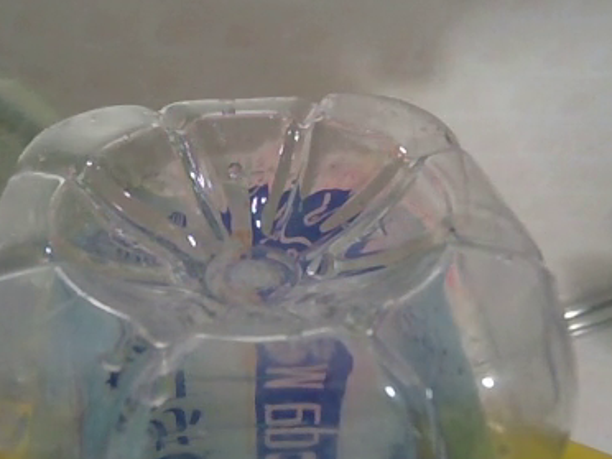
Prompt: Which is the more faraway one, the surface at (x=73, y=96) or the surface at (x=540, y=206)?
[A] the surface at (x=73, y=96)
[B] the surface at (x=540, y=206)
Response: [B]

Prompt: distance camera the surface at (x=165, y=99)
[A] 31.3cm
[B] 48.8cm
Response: [B]

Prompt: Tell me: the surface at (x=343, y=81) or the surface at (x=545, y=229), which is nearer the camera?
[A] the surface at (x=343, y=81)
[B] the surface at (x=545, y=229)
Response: [A]

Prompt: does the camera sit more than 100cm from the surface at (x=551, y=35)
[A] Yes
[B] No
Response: [B]

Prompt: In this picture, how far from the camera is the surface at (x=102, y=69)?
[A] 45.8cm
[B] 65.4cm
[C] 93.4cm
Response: [A]

